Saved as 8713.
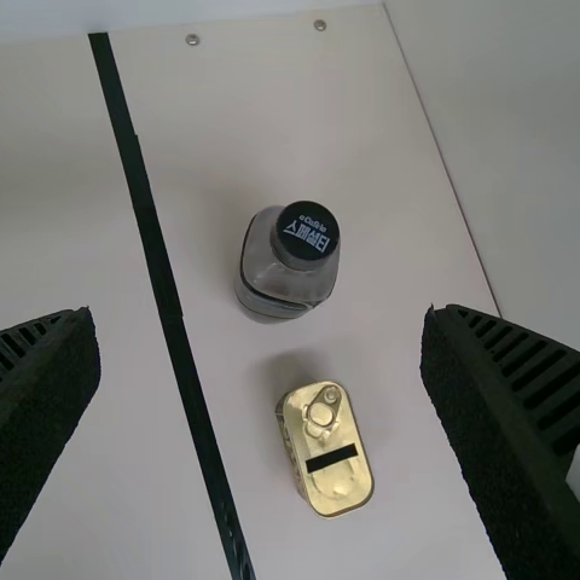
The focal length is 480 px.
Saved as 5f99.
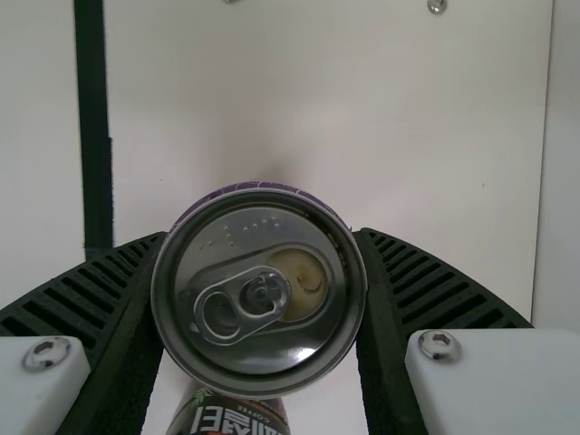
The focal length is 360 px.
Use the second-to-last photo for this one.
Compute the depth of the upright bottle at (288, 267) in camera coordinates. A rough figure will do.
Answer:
about 29 cm
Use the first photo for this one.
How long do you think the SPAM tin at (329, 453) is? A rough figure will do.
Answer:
about 10 cm
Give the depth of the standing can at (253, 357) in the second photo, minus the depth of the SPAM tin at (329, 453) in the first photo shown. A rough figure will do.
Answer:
-28 cm
